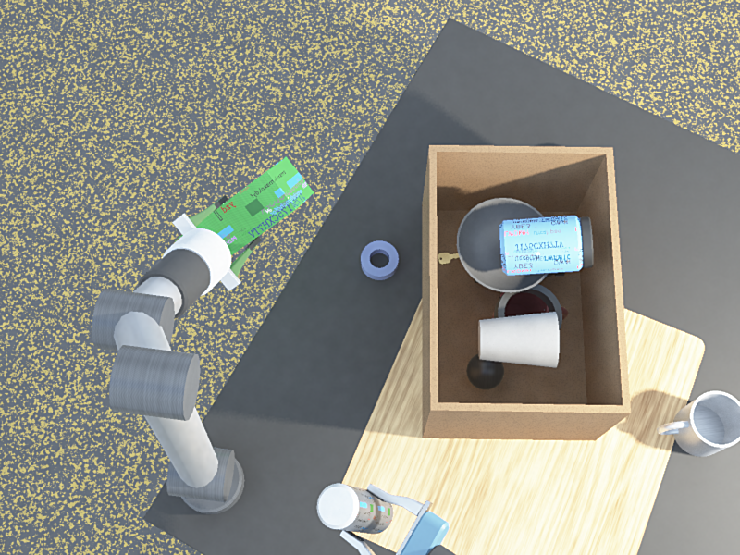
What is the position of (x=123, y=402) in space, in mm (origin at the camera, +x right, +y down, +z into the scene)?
(-256, 130, 1043)

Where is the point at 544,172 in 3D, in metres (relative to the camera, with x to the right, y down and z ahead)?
(0.257, -0.155, 1.484)

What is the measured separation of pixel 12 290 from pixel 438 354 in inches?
53.27

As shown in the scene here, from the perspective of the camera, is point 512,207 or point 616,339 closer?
point 616,339

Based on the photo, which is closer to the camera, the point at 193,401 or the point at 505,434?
the point at 193,401

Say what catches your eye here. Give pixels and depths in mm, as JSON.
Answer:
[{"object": "mug", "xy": [709, 422], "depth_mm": 1516}]

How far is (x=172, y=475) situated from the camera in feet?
4.455

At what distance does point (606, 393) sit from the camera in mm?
1400

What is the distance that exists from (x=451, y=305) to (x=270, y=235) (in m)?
1.026

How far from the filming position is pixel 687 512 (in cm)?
147.8

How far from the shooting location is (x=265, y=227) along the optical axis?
4.666ft

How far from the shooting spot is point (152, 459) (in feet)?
7.681

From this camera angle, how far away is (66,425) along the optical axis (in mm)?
2366

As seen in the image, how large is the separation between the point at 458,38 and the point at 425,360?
602mm

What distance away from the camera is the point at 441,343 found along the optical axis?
1557 mm

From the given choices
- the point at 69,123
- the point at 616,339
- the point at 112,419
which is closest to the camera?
the point at 616,339

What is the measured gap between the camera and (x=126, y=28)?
2.710m

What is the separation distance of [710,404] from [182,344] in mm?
1335
